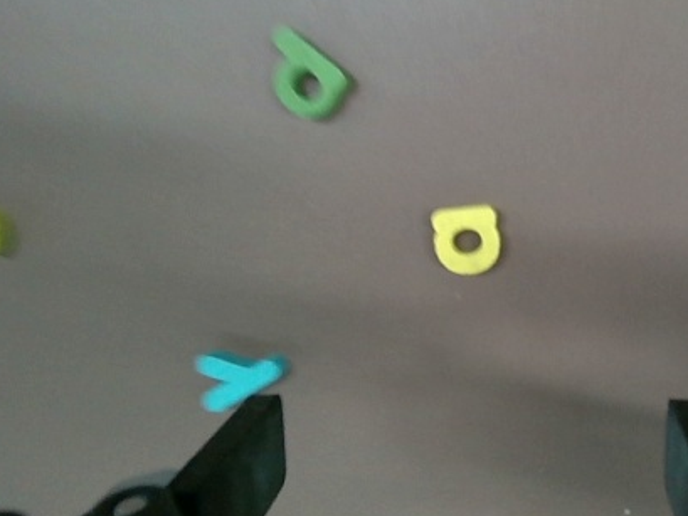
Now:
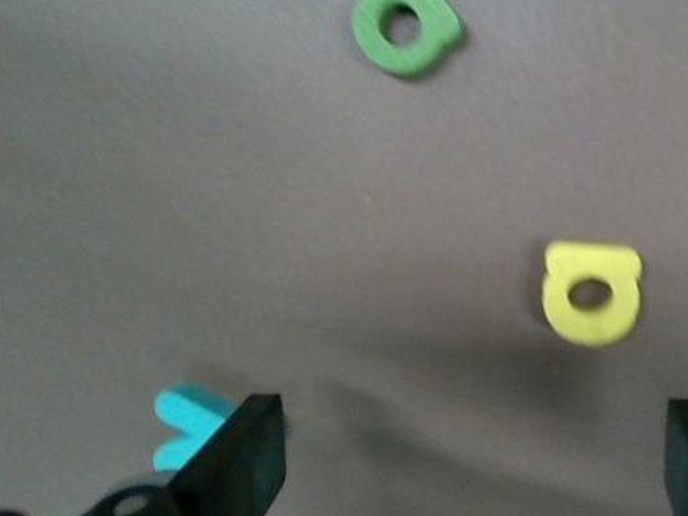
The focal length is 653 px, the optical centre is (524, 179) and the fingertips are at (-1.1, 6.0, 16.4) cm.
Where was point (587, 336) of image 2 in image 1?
[469, 268]
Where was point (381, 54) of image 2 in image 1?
[297, 106]
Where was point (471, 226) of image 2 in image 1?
[381, 209]
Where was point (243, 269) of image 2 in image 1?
[239, 267]
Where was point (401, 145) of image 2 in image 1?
[325, 164]
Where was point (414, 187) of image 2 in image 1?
[339, 191]
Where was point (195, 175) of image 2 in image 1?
[193, 208]
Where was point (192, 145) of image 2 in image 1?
[186, 188]
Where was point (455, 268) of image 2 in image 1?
[375, 239]
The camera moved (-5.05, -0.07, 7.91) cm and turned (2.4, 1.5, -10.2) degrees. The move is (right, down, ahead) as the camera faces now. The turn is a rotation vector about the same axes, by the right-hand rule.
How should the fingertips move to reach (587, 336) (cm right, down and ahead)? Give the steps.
Match in image 1: (469, 268)
Lens distortion: small
Corrected for the turn = (469, 268) rotated by (-2.4, -1.5, 10.2) degrees = (434, 283)
Parallax in x = 434 − 587 = -153 px
Pixels from centre = 434 − 524 = -90 px
Depth = (focal length × move right − pixels from centre × move ahead) ÷ parallax = (653 × (-5.05) − (-90) × 7.91) ÷ (-153) = (-3297.65 − (-711.9)) ÷ (-153) = -2585.75 ÷ (-153) = 16.9 cm
Right of the camera = (x − centre x) × depth ÷ focal length = (587 − 524) × 16.9 ÷ 653 = 1.6 cm
Down from the camera = (y − centre y) × depth ÷ focal length = (336 − 179) × 16.9 ÷ 653 = 4.1 cm
Offset = (right, down, depth) − fingertips = (1.6, 4.1, 16.9) − (-1.1, 6.0, 16.4) = (2.7, -1.9, 0.5) cm
Is that point where the fingertips would close? maybe
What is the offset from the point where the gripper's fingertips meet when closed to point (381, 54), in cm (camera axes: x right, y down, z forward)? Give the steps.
Match in image 1: (297, 106)
Lens distortion: small
Corrected for the turn = (297, 106) rotated by (-2.4, -1.5, 10.2) degrees = (293, 92)
Parallax in x = 293 − 381 = -88 px
Pixels from centre = 293 − 524 = -231 px
Depth = (focal length × move right − pixels from centre × move ahead) ÷ parallax = (653 × (-5.05) − (-231) × 7.91) ÷ (-88) = (-3297.65 − (-1827.21)) ÷ (-88) = -1470.44 ÷ (-88) = 16.7 cm
Right of the camera = (x − centre x) × depth ÷ focal length = (381 − 524) × 16.7 ÷ 653 = -3.7 cm
Down from the camera = (y − centre y) × depth ÷ focal length = (54 − 179) × 16.7 ÷ 653 = -3.2 cm
Offset = (right, down, depth) − fingertips = (-3.7, -3.2, 16.7) − (-1.1, 6.0, 16.4) = (-2.6, -9.2, 0.3) cm
Is that point where the fingertips would close? no
